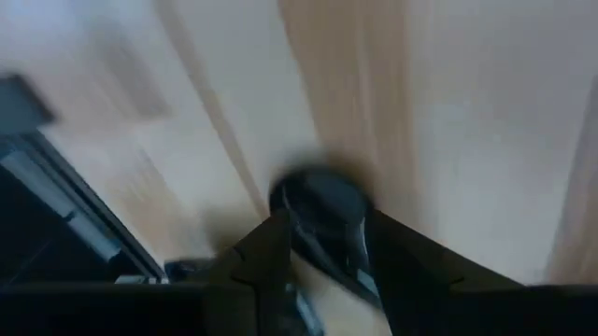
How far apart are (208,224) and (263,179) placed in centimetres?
5.3

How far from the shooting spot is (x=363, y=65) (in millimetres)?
101

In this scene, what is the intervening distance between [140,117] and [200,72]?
0.139ft

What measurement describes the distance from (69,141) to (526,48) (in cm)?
20.3

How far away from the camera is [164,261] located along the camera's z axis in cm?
21.0

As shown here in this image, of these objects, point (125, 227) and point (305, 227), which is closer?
point (305, 227)

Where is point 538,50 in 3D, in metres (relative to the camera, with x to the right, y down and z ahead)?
(0.070, -0.035, 0.087)

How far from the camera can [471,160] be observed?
11.1 cm

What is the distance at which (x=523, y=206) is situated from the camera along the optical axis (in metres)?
0.12

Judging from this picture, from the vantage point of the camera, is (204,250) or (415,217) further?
(204,250)

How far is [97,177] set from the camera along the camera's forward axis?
173 mm

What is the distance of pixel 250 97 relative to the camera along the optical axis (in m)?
0.12

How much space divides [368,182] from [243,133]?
0.187 feet

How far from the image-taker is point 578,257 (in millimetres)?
124

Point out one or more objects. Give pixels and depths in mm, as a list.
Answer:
- small glossy black mini plate (321,222): 129 mm

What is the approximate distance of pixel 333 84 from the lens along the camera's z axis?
4.23 inches

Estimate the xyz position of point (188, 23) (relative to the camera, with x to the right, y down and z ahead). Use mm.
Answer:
(-39, -52, 107)

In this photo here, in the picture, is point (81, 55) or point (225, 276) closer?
point (225, 276)
